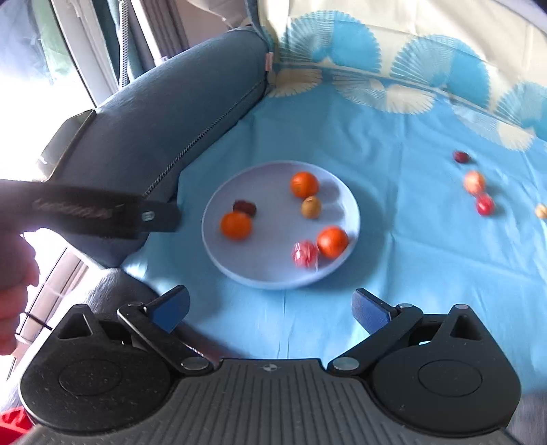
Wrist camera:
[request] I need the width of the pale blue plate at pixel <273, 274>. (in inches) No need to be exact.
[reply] 8 in or so.
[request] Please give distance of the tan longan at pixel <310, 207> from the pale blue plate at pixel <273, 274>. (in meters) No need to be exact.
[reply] 0.09 m
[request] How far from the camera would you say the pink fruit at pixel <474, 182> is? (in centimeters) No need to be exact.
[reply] Maybe 30 cm.
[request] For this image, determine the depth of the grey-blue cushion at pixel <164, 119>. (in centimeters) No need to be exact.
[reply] Close to 35 cm.
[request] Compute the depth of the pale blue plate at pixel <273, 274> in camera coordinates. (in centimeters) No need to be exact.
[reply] About 28 cm from the camera.
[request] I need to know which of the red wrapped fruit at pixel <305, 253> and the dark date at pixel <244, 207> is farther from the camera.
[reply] Probably the dark date.
